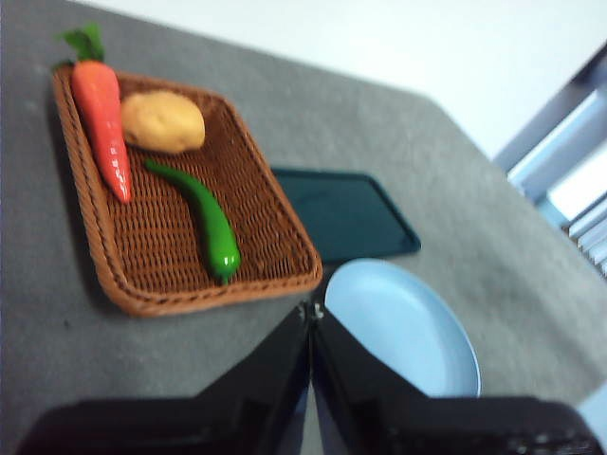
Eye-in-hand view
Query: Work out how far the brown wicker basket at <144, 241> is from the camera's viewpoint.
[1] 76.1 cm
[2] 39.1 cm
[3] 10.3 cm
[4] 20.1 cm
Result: [2]
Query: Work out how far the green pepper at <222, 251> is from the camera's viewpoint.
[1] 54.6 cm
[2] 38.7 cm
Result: [2]
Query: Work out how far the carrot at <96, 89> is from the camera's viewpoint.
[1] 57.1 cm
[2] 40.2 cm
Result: [2]
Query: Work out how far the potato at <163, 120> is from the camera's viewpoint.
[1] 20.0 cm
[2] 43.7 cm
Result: [2]
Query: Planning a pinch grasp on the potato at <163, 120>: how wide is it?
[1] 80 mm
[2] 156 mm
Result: [1]
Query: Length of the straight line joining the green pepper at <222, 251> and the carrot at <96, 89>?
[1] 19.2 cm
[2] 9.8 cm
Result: [1]
